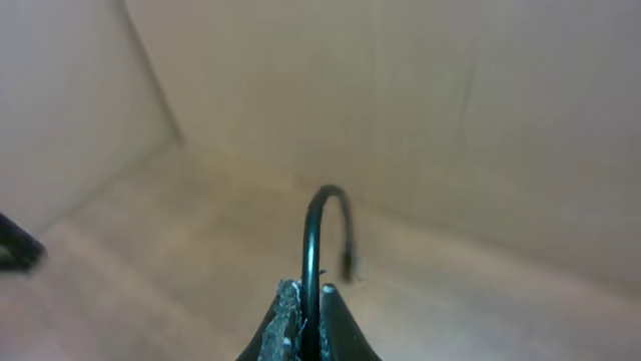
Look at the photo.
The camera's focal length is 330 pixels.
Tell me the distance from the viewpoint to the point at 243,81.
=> 28.4 inches.
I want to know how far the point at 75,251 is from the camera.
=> 30.4 inches.
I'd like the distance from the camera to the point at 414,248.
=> 25.1 inches.
